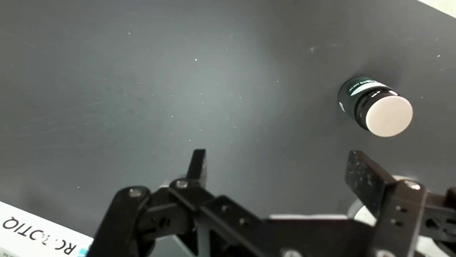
Q: Would the bottle at pixel (372, 104) make it through a 10 cm-wide passage?
A: Yes.
Q: i need the depth for the bottle at pixel (372, 104)
Measure in centimetres.
A: 33.1
